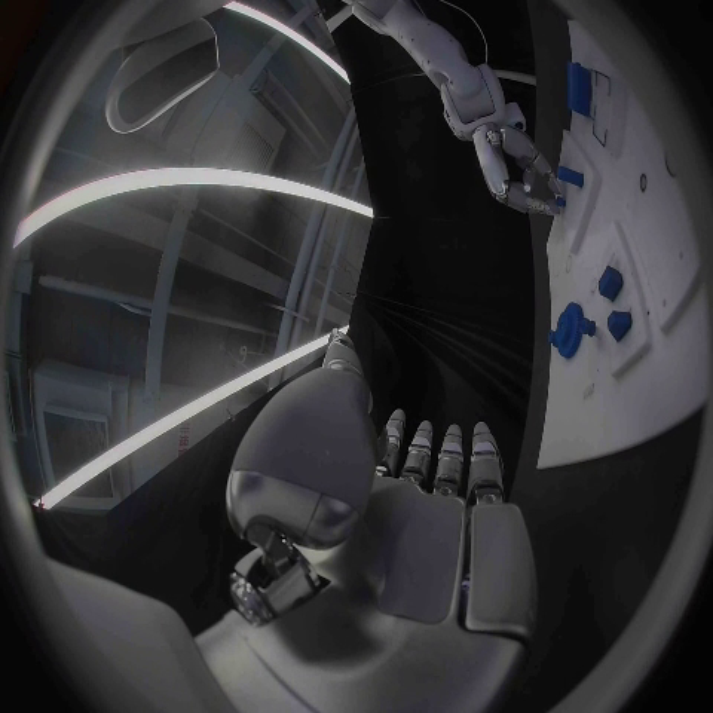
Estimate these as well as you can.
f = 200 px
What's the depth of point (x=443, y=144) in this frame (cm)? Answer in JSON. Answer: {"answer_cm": 80.0}
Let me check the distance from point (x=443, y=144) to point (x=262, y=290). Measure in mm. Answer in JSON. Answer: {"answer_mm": 2249}
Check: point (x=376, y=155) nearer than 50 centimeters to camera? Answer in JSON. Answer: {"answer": false}
